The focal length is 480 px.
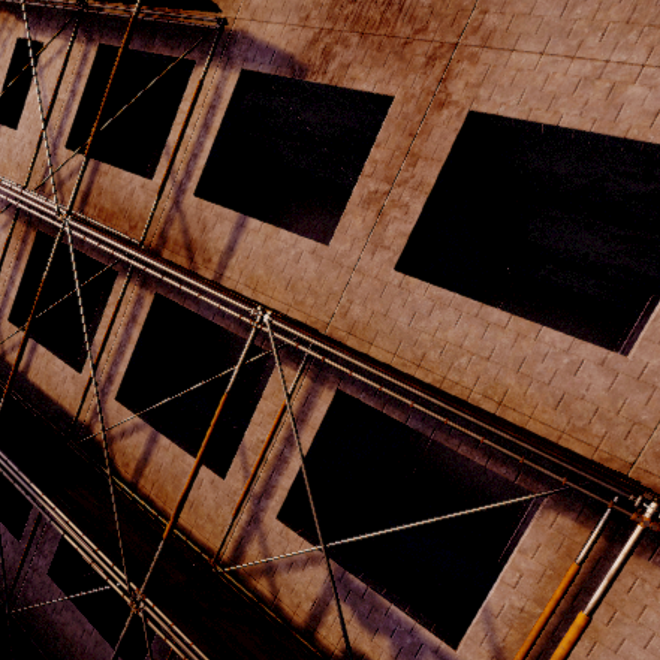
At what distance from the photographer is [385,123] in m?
7.24

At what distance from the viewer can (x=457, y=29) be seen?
703cm

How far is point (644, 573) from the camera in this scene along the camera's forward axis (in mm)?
5155

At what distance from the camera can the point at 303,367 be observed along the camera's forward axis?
686cm

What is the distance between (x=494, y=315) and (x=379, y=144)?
2.95m

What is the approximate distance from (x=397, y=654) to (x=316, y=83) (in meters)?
8.28

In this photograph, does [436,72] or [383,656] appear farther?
[436,72]

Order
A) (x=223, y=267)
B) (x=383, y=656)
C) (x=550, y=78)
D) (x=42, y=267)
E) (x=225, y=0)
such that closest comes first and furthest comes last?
1. (x=383, y=656)
2. (x=550, y=78)
3. (x=223, y=267)
4. (x=225, y=0)
5. (x=42, y=267)

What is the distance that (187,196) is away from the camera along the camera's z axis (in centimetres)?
858

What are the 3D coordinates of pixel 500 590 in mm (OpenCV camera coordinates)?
(2018, 3121, 5625)

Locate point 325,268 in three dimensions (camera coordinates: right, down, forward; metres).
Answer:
(-0.10, -0.87, 7.26)

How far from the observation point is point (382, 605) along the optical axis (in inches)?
240

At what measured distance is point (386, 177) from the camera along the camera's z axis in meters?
7.09

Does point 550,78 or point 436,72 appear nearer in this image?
point 550,78

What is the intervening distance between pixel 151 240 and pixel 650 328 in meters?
7.63

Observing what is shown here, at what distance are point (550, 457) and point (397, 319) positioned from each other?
2980 mm

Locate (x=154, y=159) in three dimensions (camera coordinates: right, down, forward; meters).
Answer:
(-4.71, -4.48, 12.93)

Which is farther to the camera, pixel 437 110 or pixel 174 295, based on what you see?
pixel 174 295

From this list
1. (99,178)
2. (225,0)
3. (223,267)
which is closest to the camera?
(223,267)

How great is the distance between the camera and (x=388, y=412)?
21.4 ft

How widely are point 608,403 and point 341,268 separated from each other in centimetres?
371

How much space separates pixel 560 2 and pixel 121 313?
790 cm

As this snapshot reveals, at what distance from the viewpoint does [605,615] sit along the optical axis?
17.1 feet
